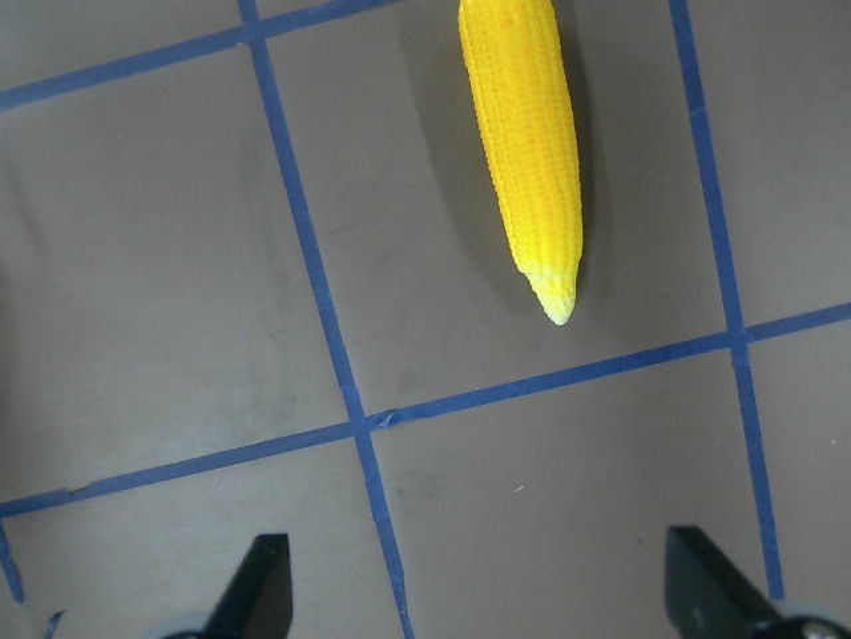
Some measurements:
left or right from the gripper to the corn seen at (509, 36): right
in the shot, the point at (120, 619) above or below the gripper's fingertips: below
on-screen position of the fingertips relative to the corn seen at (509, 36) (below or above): below
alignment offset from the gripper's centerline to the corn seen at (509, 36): right 2.6 centimetres / up 18.1 centimetres
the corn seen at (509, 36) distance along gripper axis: 16.1 centimetres
